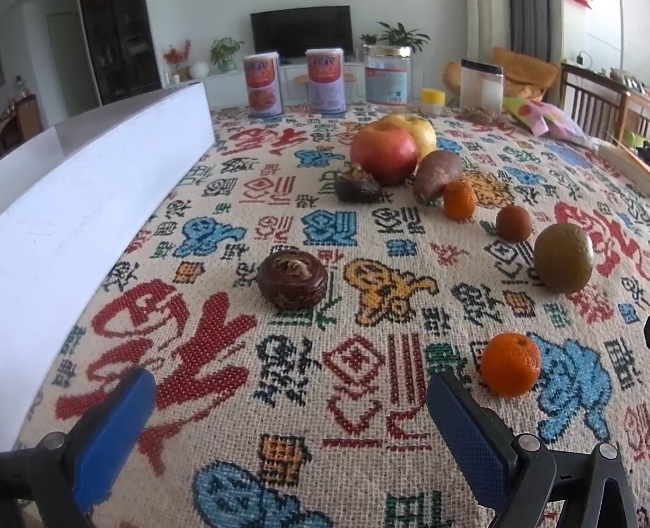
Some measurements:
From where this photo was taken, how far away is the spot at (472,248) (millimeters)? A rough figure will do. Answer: 231 mm.
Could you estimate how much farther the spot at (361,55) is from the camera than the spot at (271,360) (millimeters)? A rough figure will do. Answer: 2300 mm.
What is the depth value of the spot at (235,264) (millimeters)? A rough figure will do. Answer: 226 mm.
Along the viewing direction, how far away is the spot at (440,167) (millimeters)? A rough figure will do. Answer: 268 mm.
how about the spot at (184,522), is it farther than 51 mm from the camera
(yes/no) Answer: Yes.
